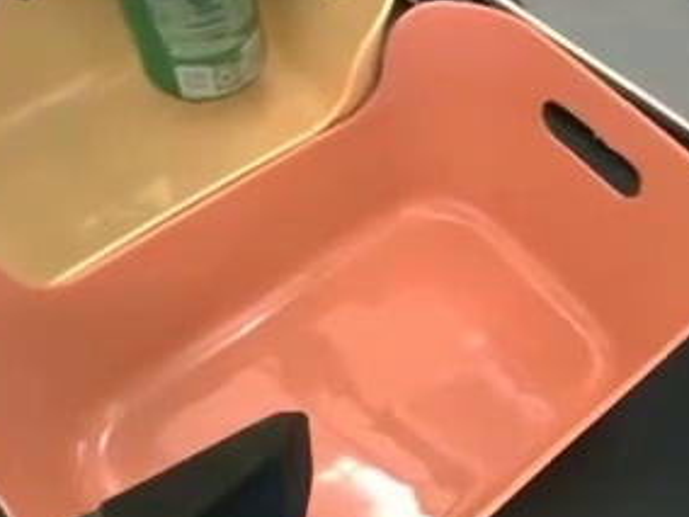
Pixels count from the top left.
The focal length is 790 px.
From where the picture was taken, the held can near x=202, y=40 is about 16 in away.
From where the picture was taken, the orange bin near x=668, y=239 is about 12 in away.
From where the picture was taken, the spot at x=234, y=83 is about 17 in away.
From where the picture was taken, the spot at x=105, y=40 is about 19 in away.
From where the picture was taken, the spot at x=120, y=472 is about 14 in away.
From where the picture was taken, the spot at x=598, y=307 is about 15 in away.
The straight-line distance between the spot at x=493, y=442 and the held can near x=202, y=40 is 9 in.
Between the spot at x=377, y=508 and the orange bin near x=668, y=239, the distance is 7 in.
